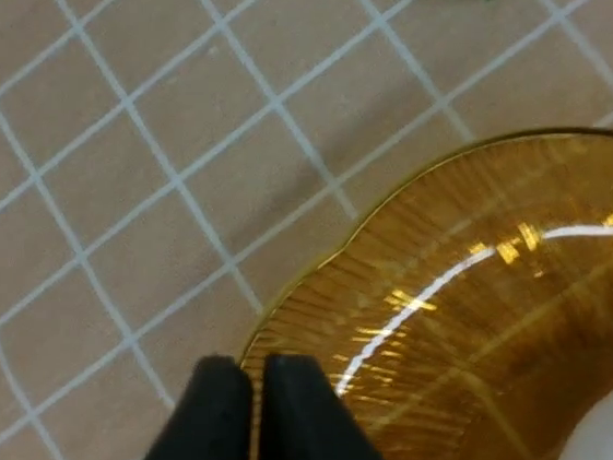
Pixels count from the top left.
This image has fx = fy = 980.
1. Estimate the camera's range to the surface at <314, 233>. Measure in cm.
It's 35 centimetres away.
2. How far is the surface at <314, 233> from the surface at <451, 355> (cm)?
~7 centimetres
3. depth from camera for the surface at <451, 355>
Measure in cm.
Its depth is about 32 centimetres.
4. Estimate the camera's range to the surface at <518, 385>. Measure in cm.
It's roughly 33 centimetres from the lens.
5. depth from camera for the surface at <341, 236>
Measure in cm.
About 35 centimetres.
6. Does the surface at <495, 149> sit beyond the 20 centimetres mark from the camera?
Yes.
